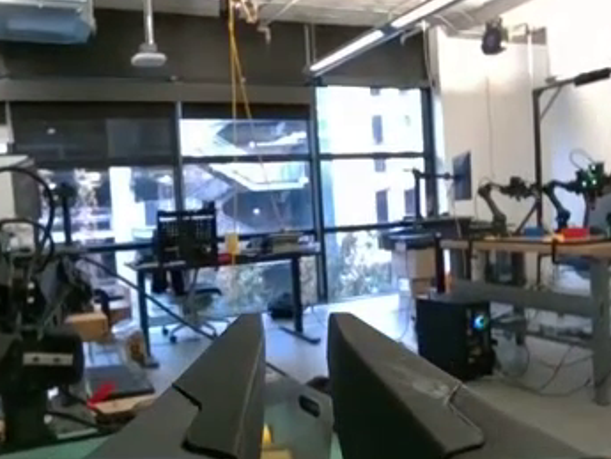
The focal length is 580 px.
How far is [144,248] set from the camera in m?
4.684

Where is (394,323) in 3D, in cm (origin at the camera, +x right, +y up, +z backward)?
(68.4, -74.1, -461.1)

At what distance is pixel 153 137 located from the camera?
4884 millimetres

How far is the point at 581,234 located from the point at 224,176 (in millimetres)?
2857

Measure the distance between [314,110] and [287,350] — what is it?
222.8cm

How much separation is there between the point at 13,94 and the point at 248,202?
2152 millimetres

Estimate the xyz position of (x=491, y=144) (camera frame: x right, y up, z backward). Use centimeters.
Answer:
(155.6, 71.6, -505.7)

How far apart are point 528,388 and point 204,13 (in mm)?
3923

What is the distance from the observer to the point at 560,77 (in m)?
4.662

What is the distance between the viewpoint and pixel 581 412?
292.8 cm

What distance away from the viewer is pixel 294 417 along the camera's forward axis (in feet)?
2.238

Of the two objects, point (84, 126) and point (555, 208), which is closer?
point (555, 208)

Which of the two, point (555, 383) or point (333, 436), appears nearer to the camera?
point (333, 436)

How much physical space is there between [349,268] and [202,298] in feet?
4.621

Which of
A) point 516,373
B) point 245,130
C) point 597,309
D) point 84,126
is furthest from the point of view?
point 245,130

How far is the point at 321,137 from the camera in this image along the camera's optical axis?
211.02 inches

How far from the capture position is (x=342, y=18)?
5.178 m

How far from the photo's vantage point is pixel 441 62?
5074 mm

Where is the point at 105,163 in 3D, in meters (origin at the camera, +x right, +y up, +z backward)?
(-1.692, 0.553, -4.747)

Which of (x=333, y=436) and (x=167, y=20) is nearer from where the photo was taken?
(x=333, y=436)

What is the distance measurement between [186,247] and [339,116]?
1913 mm

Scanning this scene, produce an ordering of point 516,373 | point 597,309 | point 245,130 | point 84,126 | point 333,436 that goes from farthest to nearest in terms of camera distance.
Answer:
point 245,130 → point 84,126 → point 516,373 → point 597,309 → point 333,436

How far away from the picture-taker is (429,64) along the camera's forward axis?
5341mm
